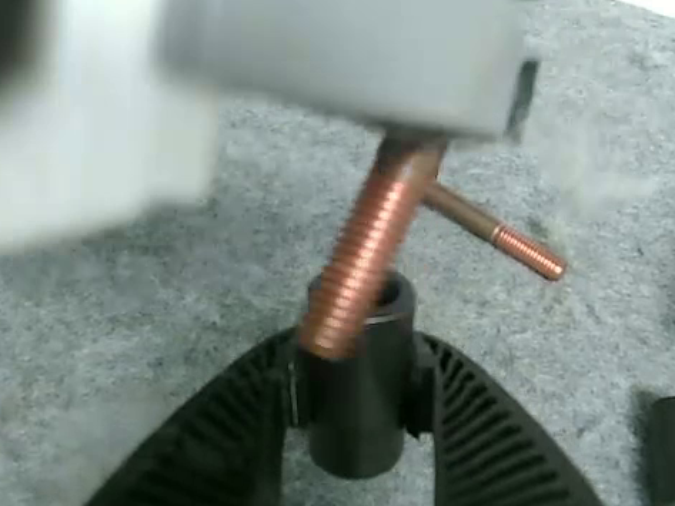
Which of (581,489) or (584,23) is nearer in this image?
(581,489)

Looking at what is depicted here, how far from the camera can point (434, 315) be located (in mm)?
225

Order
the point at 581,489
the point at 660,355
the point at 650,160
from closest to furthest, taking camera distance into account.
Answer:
the point at 581,489 < the point at 660,355 < the point at 650,160

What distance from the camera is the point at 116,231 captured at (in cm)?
25.0

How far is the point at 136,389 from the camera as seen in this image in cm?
20.5

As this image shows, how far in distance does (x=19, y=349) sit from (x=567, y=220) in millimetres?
204

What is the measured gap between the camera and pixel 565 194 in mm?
270

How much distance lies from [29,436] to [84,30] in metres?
0.184

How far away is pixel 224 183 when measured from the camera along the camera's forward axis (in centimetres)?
26.9

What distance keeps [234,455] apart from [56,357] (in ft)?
0.459

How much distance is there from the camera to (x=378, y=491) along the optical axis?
0.184m

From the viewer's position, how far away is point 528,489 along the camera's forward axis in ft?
0.279

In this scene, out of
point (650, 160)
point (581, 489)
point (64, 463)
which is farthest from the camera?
point (650, 160)

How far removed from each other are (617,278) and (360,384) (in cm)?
16.4

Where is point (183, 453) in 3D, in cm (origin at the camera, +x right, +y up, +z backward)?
(-2.1, -2.7, -9.2)

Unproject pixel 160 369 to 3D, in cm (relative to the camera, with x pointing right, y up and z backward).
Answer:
(-5.5, -3.6, -20.9)

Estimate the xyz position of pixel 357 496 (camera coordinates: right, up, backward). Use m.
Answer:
(0.006, -0.068, -0.183)

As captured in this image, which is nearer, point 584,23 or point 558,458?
point 558,458

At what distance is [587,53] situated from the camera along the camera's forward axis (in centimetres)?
35.0

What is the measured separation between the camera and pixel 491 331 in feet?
0.725

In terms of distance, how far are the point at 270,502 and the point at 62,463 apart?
117 millimetres

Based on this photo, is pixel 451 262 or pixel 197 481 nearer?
pixel 197 481

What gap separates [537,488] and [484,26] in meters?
0.059
